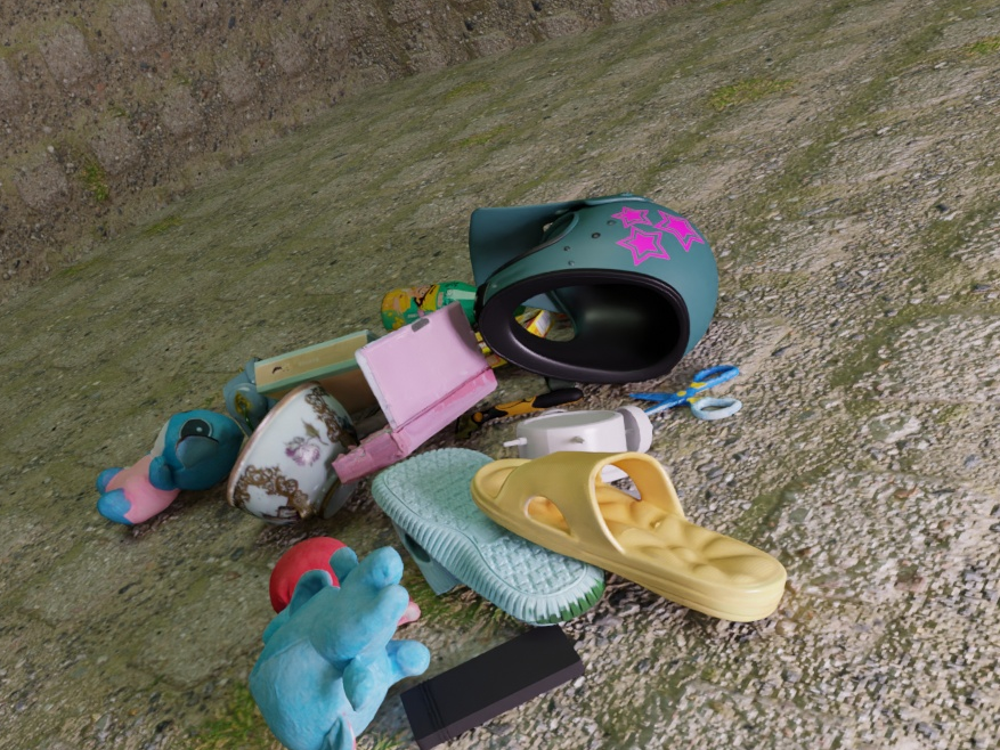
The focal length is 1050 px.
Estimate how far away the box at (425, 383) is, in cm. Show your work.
Edges: (332, 465), (497, 385)
Real size across the view ≈ 19.2 cm
Size in pixels = √((497 − 332)² + (465 − 385)²) = 183 px
Distance = focal length × real size ÷ size in pixels = 1050 × 19.2 ÷ 183 = 110.2 cm
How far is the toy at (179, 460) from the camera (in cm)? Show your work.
Edges: (106, 519), (231, 418)
Real size across the view ≈ 19.3 cm
Size in pixels = √((231 − 106)² + (519 − 418)²) = 161 px
Distance = focal length × real size ÷ size in pixels = 1050 × 19.3 ÷ 161 = 125.9 cm
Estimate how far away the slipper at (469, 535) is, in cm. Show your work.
Edges: (401, 461), (561, 623)
Real size across the view ≈ 19.5 cm
Size in pixels = √((561 − 401)² + (623 − 461)²) = 228 px
Distance = focal length × real size ÷ size in pixels = 1050 × 19.5 ÷ 228 = 89.8 cm
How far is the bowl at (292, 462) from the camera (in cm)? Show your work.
Edges: (292, 389), (292, 523)
Real size across the view ≈ 14.0 cm
Size in pixels = 523 − 389 = 134 px
Distance = focal length × real size ÷ size in pixels = 1050 × 14.0 ÷ 134 = 109.7 cm
